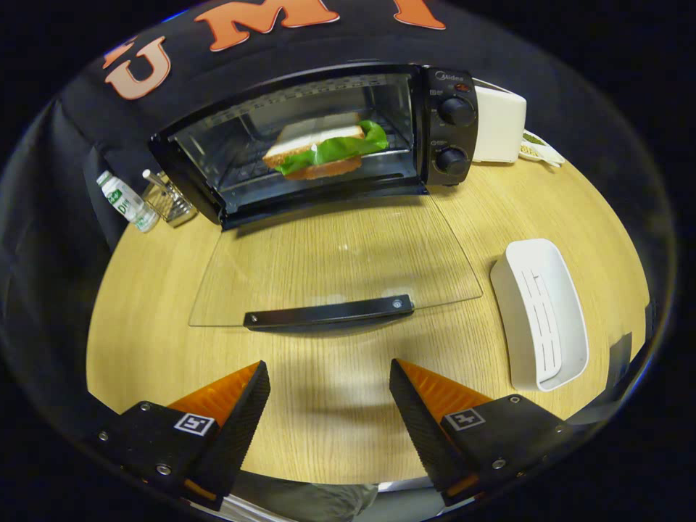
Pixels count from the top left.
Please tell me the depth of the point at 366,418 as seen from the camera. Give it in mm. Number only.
145
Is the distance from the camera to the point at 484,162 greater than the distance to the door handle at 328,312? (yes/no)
Yes.
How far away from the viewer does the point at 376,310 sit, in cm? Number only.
15.4
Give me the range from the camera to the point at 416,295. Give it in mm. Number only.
207
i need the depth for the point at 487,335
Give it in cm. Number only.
17.2
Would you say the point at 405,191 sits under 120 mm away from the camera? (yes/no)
No.
